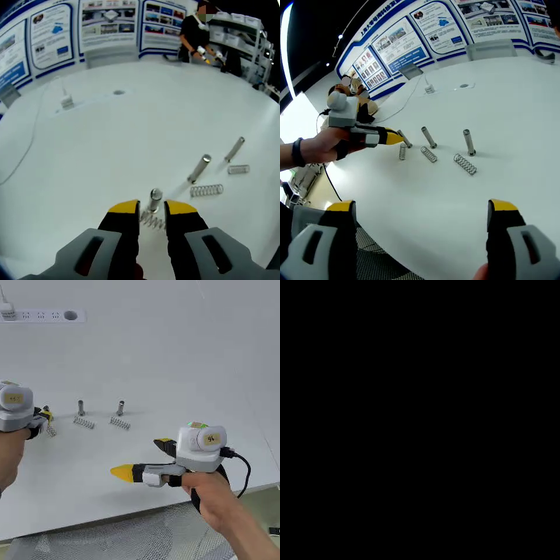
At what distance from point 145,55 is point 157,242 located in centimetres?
240.1

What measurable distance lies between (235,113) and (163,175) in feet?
1.175

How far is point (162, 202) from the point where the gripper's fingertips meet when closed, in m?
0.046

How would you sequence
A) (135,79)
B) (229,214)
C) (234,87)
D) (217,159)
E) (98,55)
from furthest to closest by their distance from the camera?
(98,55) > (234,87) > (135,79) > (217,159) > (229,214)

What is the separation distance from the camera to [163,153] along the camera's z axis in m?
0.209

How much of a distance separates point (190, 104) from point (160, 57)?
2.223 m

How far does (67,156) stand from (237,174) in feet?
1.044

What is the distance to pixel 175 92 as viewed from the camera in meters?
0.395

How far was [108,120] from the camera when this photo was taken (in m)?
0.275

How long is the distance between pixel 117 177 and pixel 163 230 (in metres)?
0.100

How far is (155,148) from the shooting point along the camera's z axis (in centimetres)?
21.8

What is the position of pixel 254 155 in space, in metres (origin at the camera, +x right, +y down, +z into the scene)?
(0.270, 0.035, 0.197)

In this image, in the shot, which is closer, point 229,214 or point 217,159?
point 229,214

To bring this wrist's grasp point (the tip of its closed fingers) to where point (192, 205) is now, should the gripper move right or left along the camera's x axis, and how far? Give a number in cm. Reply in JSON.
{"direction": "right", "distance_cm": 5.8}

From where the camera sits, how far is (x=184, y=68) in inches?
30.37

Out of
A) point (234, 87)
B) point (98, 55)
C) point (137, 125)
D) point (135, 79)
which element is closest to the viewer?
point (137, 125)

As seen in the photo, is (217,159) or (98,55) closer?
(217,159)

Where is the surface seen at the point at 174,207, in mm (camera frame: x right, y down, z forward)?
(26, 53, 83)

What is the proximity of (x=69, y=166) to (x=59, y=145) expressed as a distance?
6.4cm

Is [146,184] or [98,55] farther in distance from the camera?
[98,55]

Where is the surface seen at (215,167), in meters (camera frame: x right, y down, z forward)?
(0.133, 0.049, 0.184)

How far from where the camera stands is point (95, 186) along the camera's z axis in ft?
0.542

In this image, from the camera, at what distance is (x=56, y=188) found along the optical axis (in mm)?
157

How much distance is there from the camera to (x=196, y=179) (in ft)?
0.537

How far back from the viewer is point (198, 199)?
5.81 inches

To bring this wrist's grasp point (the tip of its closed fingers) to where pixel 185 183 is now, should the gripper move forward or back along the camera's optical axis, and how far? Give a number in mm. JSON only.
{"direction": "forward", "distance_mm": 55}

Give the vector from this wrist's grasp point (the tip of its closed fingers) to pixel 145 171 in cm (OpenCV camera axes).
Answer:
(-0.4, -1.3, 7.1)
